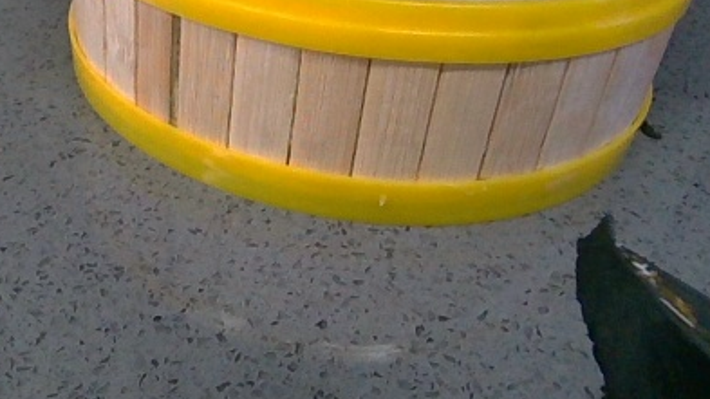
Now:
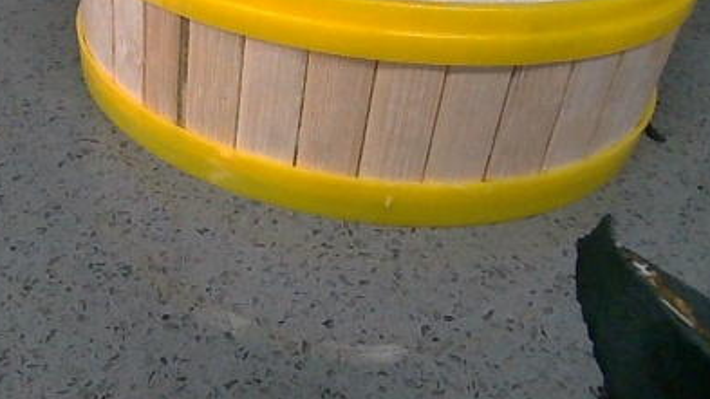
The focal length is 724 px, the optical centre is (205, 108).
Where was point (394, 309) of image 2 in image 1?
[388, 309]
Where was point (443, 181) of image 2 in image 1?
[437, 179]
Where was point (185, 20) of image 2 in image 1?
[176, 18]
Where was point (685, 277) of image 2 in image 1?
[682, 275]
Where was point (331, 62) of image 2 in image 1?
[324, 60]
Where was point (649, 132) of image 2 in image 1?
[644, 129]
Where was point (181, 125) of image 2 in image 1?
[173, 124]
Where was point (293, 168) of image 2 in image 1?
[286, 167]
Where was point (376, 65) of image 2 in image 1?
[370, 63]
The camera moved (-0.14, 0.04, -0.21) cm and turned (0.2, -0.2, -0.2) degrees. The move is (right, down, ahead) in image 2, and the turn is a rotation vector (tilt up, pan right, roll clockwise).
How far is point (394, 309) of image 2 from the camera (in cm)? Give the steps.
Match in image 1: (388, 309)
Lens distortion: small
With the camera's turn undone = (388, 309) rotated by (-0.2, 0.2, 0.2) degrees = (390, 313)
Shift in x = 390 - 394 = -4 px, too small to triangulate
Depth ≈ 18.0 cm
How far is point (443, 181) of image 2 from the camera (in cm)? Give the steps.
Match in image 1: (437, 179)
Lens distortion: small
With the camera's turn undone = (437, 179) rotated by (-0.2, 0.2, 0.2) degrees = (440, 182)
Shift in x = 440 - 443 = -3 px, too small to triangulate
Depth ≈ 19.7 cm
